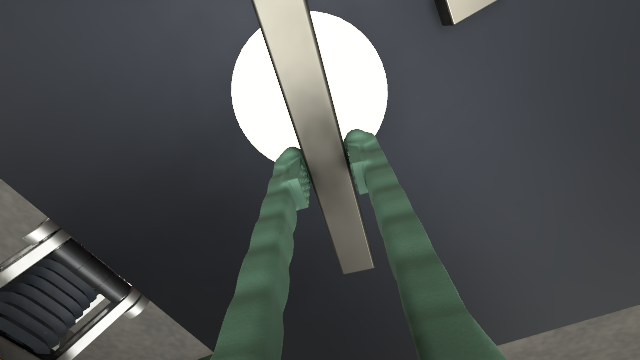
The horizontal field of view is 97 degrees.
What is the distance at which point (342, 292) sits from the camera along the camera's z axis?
1.614 ft

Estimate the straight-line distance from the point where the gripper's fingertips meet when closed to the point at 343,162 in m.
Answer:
0.016

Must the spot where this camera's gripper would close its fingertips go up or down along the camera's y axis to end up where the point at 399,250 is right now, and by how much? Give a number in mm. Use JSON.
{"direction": "down", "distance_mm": 33}

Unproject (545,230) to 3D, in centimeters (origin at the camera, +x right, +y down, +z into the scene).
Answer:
(33.8, 7.6, 42.6)

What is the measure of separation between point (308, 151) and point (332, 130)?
18 millimetres

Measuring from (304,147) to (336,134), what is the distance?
19 mm

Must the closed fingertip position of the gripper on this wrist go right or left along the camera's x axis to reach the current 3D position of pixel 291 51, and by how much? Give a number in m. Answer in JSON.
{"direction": "left", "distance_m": 0.018}

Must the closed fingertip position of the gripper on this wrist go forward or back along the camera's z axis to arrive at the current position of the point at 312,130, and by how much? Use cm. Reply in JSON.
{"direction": "back", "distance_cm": 2.2}

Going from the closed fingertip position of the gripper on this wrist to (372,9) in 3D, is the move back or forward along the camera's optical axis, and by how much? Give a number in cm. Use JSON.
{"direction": "forward", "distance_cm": 12.2}

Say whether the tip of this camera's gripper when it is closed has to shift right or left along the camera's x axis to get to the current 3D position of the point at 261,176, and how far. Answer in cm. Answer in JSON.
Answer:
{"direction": "left", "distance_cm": 8.4}

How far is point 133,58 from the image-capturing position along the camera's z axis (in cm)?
31.9

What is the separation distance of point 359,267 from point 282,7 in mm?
159

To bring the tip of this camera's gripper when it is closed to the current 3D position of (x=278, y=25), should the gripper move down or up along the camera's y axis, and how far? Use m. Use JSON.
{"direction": "up", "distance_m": 0.058}

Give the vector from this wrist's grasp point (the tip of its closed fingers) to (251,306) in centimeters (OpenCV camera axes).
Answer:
(-2.3, 4.7, -9.6)

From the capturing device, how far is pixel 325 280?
0.479m

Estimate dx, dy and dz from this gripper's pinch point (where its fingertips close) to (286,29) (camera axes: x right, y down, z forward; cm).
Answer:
(-2.0, -5.6, -4.3)

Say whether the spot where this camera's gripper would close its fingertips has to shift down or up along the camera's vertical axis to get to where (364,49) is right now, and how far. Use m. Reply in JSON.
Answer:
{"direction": "up", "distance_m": 0.126}

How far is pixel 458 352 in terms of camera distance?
53 millimetres

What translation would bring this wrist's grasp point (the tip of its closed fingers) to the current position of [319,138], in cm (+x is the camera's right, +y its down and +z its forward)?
(-0.5, -1.0, -2.0)

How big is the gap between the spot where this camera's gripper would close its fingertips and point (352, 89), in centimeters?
17.2
